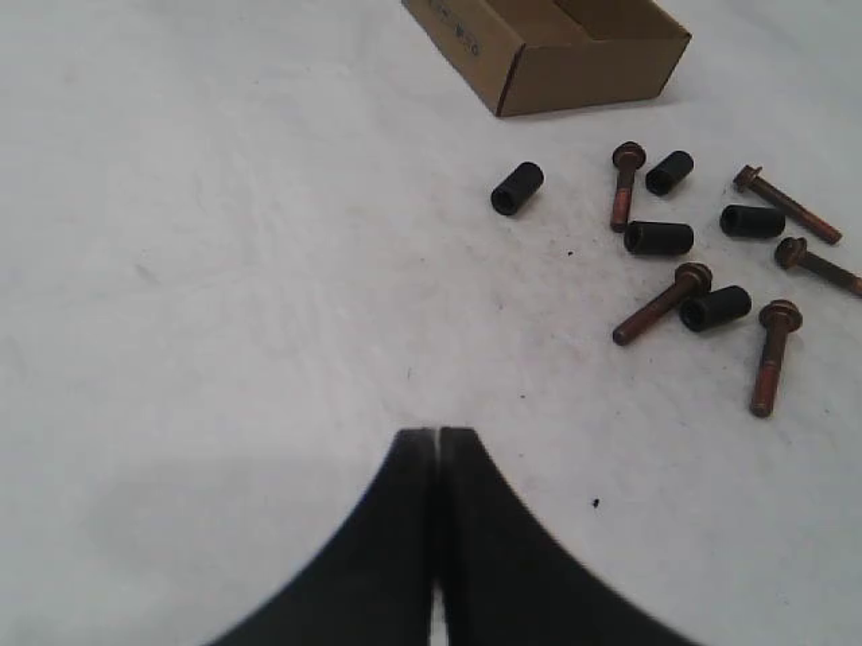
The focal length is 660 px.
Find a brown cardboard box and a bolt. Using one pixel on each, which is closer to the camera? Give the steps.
Brown cardboard box: at (531, 54), depth ≈ 39.8 cm
Bolt: at (692, 279), depth ≈ 34.6 cm
Compare the depths: 34.6 < 39.8
Answer: bolt
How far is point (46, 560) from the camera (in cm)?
21.0
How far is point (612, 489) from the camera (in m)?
0.27
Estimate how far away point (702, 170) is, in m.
0.45
